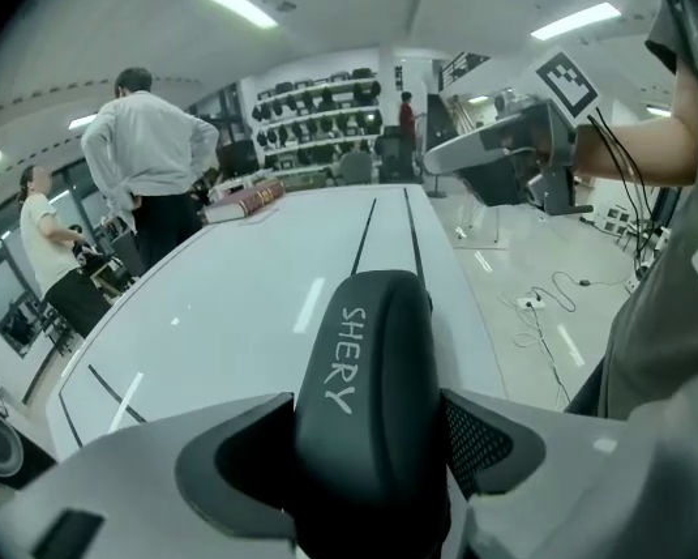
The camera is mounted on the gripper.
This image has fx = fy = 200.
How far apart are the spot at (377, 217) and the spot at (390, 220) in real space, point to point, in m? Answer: Approximately 0.028 metres.
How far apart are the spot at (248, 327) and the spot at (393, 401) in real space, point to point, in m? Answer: Approximately 0.158 metres.
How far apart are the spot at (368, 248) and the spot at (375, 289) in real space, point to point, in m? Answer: Approximately 0.163 metres.
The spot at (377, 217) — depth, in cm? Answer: Approximately 35.6 centimetres.
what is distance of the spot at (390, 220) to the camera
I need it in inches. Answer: Approximately 13.4 inches.
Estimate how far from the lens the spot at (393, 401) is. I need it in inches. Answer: Approximately 2.8 inches.
